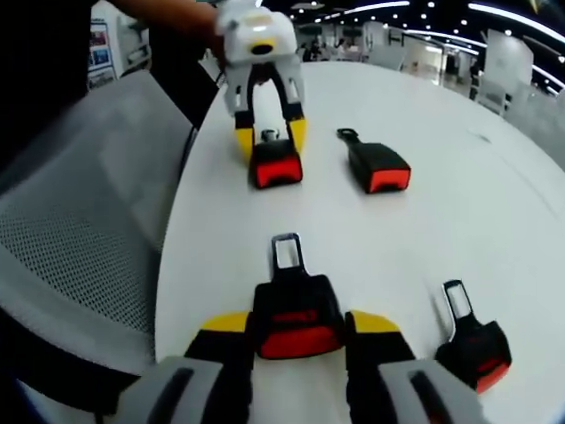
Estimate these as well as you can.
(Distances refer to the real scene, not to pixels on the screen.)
point (233, 98) / point (417, 264) distance = 255 millimetres
range to point (260, 358) = 107 millimetres
point (285, 396) depth value = 87 millimetres
range point (348, 88) to point (260, 358) = 679 millimetres
point (348, 88) distance to camera = 546 millimetres
farther target (point (233, 98), point (448, 202)) = point (233, 98)
depth of point (357, 145) = 222 millimetres
distance from camera to point (417, 264) = 137 millimetres
